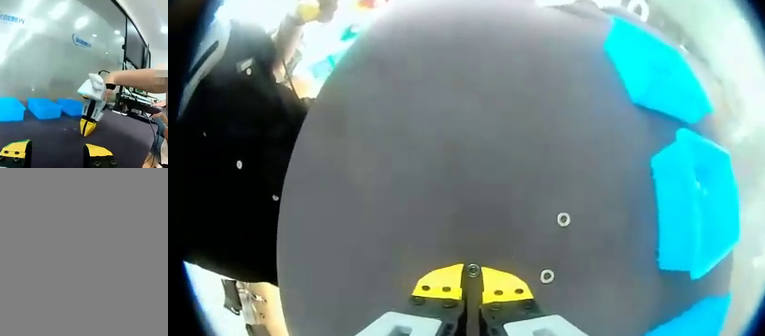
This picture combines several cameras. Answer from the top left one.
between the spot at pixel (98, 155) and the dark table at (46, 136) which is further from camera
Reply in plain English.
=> Seen from the camera, of the spot at pixel (98, 155) and the dark table at (46, 136) the further one is the dark table at (46, 136).
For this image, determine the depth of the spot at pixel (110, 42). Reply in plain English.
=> The camera depth at the spot at pixel (110, 42) is 1303 mm.
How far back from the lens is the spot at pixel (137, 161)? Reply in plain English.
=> Relative to the camera, the spot at pixel (137, 161) sits at a depth of 237 mm.
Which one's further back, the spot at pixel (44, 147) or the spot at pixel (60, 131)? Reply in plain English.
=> Ranking the spot at pixel (44, 147) and the spot at pixel (60, 131) by depth, the farther comes out as the spot at pixel (60, 131).
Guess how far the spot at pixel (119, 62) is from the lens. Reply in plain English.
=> Measured from the camera, the spot at pixel (119, 62) is 1509 mm away.
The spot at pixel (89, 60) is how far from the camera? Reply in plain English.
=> From the viewpoint of this photo, the spot at pixel (89, 60) is 1046 mm away.
